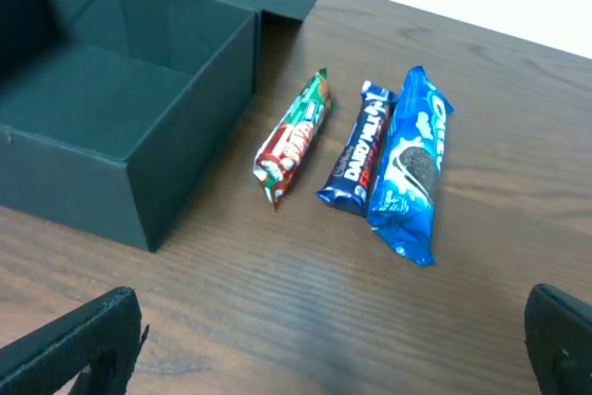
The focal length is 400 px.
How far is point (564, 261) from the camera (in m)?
0.30
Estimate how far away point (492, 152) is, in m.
0.37
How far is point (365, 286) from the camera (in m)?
0.25
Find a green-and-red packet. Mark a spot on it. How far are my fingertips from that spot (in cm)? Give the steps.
Where the fingertips would meet: at (325, 318), depth ≈ 9.5 cm
Green-and-red packet: at (279, 155), depth ≈ 28.0 cm
Forward = object depth − fingertip depth = 28.0 − 9.5 = 18.5 cm
Right of the fingertips ≈ -3.3 cm
Down from the fingertips ≈ -4.7 cm
Total distance = √(forward² + right² + down²) = √(18.5² + (-3.3)² + (-4.7)²) = 19.4 cm
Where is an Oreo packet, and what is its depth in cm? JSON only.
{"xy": [405, 192], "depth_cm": 25.4}
